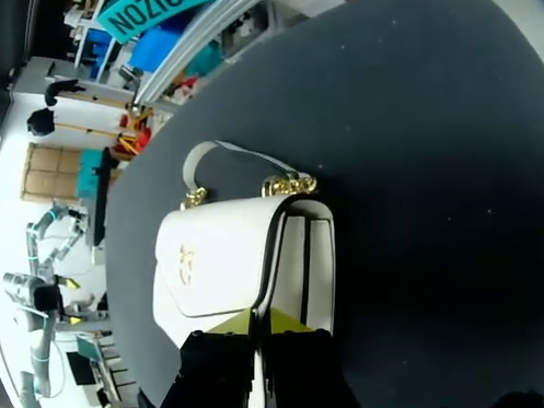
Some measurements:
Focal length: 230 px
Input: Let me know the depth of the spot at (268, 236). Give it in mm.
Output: 120 mm
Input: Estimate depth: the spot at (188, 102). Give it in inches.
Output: 14.2 in
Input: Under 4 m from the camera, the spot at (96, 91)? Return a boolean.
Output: true
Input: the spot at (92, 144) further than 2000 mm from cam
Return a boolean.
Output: true
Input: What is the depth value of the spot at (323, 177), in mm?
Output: 172 mm
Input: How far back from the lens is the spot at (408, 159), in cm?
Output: 13.0 cm
